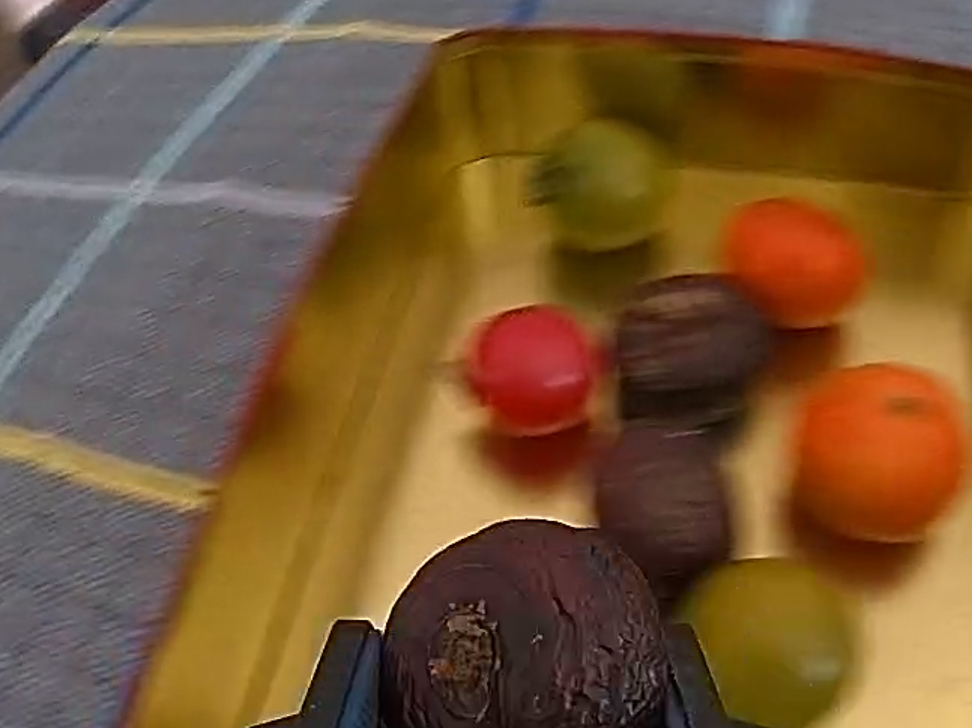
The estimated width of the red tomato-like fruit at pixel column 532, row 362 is 30 mm.
